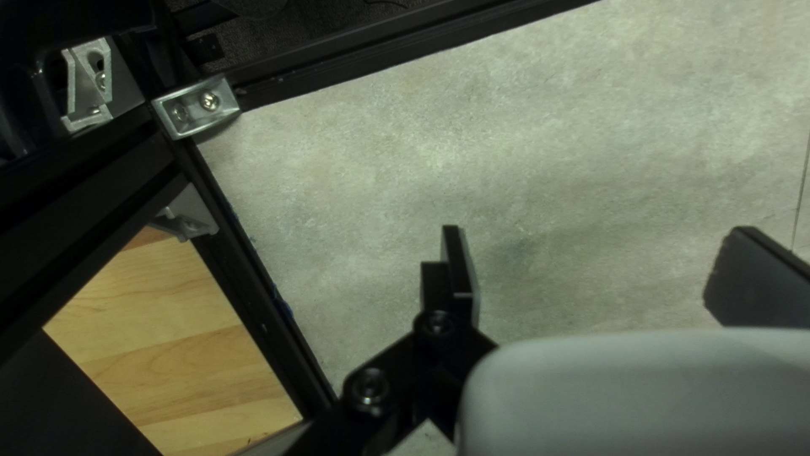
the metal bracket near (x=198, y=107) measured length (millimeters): 35
